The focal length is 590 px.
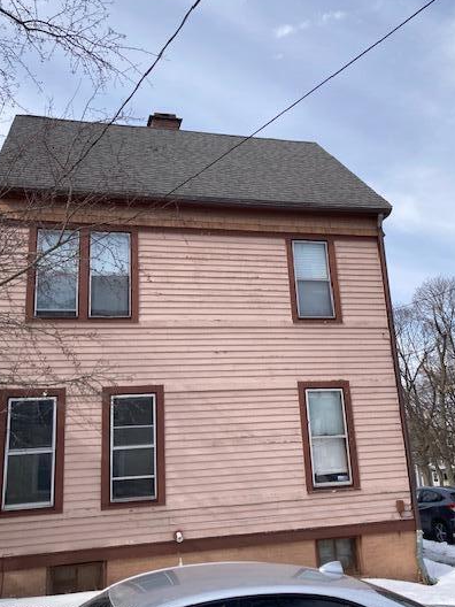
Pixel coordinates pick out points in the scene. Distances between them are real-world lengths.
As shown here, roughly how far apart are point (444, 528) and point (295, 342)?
364 inches

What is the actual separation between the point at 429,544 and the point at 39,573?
1125cm

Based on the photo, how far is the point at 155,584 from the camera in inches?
139

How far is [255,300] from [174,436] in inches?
115

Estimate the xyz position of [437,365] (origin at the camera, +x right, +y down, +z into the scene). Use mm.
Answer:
(14767, 4319, 41283)

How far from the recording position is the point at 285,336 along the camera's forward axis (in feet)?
36.4

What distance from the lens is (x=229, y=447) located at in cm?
1033

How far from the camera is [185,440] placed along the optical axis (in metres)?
10.2

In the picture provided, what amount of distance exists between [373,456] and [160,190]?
21.1 ft

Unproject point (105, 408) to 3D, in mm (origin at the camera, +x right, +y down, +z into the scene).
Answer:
(-2044, 1754, 9943)

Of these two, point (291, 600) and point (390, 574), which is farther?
point (390, 574)

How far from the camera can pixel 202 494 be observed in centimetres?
1004

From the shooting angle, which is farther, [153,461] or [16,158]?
[153,461]

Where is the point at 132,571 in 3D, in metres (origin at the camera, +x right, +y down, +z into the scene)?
(-1.49, 4.22, 9.45)

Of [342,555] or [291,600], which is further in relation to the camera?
[342,555]

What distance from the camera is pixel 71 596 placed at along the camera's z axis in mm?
8550

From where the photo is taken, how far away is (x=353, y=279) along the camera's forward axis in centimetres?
1176

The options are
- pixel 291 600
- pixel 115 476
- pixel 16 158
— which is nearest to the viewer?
pixel 291 600

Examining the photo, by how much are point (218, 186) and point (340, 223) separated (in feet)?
8.53

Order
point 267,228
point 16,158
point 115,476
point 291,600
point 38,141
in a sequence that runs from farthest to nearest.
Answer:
point 267,228 > point 115,476 > point 38,141 > point 16,158 > point 291,600

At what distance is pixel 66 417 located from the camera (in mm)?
9740

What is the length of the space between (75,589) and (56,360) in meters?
3.55

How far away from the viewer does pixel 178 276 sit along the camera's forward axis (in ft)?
35.7
